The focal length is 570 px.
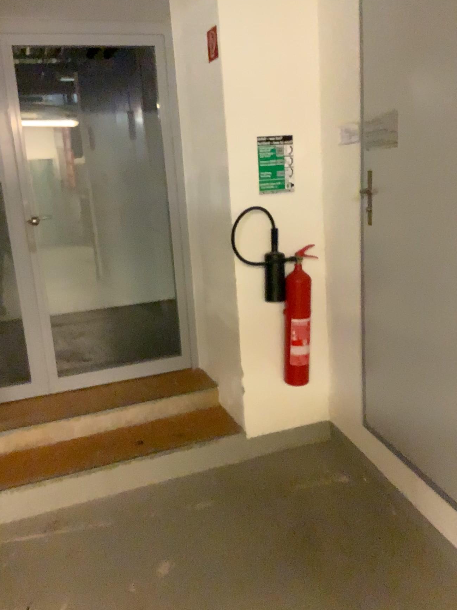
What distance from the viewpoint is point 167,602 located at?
2113mm

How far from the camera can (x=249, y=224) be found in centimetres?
285

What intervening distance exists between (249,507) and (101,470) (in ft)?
2.51

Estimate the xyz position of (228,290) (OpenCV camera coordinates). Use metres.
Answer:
(0.00, -0.08, 3.10)

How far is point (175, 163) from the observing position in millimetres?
3387

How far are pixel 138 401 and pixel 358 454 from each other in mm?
1288

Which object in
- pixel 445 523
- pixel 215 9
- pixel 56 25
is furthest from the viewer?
pixel 56 25

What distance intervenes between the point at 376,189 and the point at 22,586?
2.15 metres

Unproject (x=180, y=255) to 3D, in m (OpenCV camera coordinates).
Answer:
(-0.30, -0.31, 3.54)

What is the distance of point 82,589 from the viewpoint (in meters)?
2.21

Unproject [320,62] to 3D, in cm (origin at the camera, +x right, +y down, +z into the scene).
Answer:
(45, -118, 274)

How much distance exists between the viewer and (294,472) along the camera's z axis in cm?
294

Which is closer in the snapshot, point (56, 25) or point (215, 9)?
point (215, 9)

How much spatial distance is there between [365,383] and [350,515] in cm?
60

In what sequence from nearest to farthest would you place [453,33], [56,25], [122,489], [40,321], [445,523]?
[453,33] < [445,523] < [122,489] < [56,25] < [40,321]

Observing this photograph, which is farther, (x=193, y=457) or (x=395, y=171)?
(x=193, y=457)

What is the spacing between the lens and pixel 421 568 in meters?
2.20

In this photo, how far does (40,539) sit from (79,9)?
2712 millimetres

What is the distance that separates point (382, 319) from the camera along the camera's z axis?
8.06 feet

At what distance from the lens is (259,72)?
108 inches

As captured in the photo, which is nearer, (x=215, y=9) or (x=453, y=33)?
(x=453, y=33)

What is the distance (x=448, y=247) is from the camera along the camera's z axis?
191cm

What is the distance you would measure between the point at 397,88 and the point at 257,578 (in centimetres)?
193
